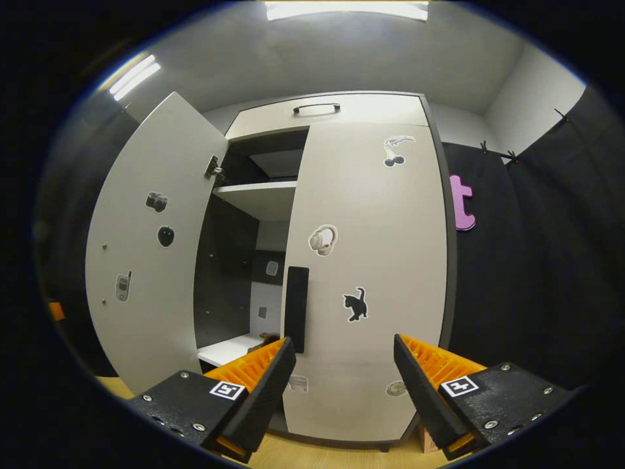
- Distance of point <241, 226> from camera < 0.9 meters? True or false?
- true
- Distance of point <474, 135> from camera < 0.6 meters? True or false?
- false
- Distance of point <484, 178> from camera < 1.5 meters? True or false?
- true
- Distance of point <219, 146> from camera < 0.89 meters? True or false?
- true
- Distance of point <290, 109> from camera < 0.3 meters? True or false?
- false
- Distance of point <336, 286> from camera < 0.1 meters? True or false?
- false
